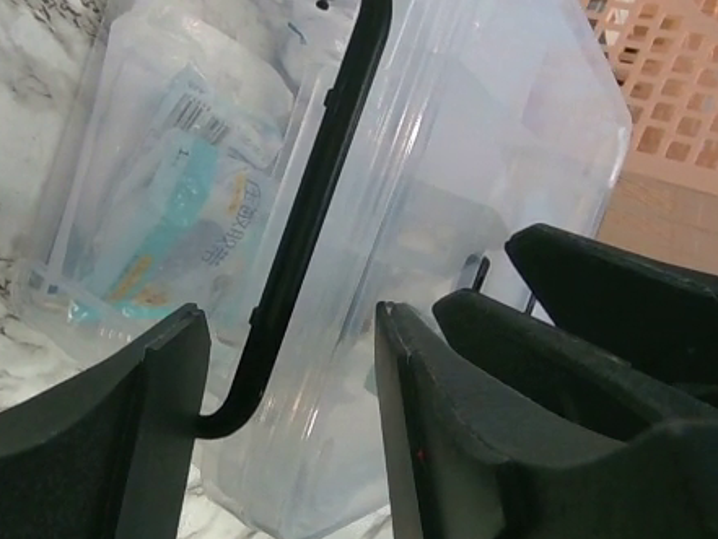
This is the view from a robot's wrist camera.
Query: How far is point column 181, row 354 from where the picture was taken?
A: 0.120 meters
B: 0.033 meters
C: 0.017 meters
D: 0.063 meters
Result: A
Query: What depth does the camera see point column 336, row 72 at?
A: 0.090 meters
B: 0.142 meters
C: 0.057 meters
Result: B
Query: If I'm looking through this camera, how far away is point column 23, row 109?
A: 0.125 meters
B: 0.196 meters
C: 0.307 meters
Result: B
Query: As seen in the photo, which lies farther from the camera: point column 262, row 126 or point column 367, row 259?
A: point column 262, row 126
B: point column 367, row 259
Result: A
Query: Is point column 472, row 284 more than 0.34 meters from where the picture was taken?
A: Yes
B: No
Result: B
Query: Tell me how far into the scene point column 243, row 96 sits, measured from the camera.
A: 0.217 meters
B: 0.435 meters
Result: A
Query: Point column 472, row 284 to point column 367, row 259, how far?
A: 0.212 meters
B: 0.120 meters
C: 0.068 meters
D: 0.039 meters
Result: C
